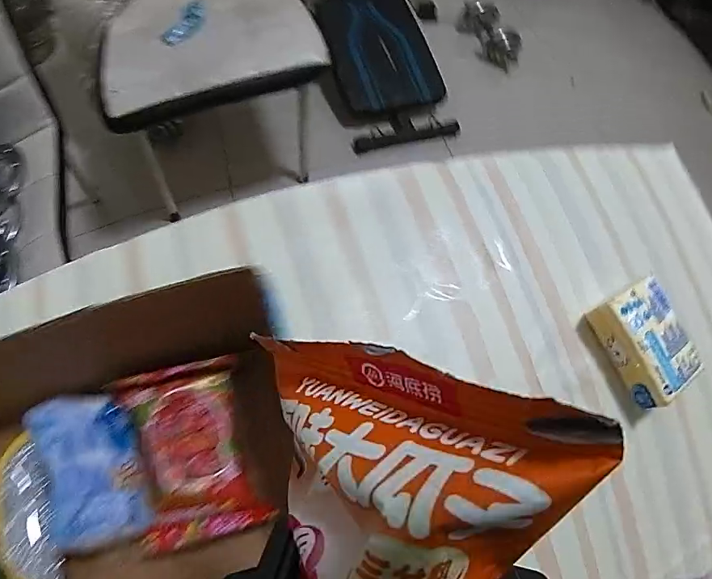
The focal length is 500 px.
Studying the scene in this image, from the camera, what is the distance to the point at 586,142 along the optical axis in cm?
145.4

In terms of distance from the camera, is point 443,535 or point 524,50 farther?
point 524,50

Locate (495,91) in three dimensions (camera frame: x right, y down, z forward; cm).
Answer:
(43.1, -66.0, 147.5)

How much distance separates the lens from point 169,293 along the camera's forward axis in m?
0.24

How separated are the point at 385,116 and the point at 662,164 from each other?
97.3 centimetres

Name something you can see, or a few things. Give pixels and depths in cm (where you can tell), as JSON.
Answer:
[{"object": "orange snack bag", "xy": [425, 496]}, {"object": "yellow-blue tissue pack", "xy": [644, 351], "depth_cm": 32.8}]

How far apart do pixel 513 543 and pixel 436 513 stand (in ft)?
0.05

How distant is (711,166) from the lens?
1.56 metres

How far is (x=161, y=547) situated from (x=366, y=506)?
240mm

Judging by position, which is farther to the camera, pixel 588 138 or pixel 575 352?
pixel 588 138

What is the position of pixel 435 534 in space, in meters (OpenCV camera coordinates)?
(0.012, 0.036, 0.065)

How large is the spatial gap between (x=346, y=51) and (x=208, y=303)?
4.037 feet

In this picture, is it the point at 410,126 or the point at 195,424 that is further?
the point at 410,126

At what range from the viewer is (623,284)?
0.40 m

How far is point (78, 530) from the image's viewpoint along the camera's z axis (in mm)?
242

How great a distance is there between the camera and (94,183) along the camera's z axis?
118.6cm

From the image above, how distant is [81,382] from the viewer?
0.932ft

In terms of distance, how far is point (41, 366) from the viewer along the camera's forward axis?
0.25 metres
